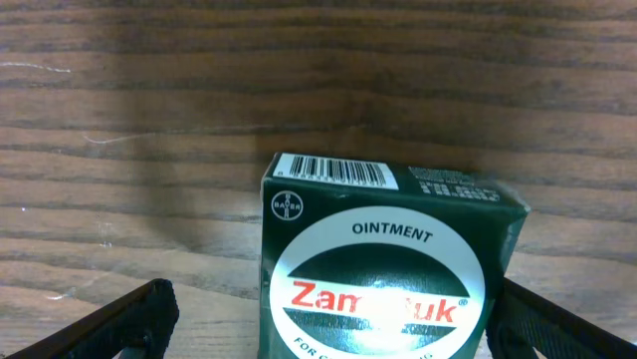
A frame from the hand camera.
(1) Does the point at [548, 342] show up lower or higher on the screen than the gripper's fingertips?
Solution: lower
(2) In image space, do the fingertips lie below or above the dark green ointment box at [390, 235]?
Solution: below
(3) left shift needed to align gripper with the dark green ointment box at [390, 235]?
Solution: no
